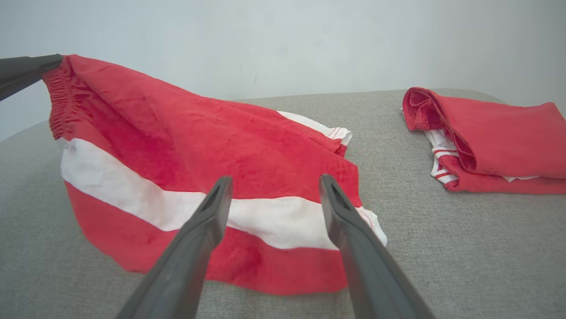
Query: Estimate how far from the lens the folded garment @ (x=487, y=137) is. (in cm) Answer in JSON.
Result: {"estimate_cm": 19.9}
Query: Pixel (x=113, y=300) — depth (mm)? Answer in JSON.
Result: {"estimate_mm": 155}
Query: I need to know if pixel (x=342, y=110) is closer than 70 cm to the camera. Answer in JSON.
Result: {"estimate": true}
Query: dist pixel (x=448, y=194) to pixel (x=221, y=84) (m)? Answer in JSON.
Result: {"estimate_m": 0.580}
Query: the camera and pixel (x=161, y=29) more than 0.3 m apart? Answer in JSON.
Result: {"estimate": true}
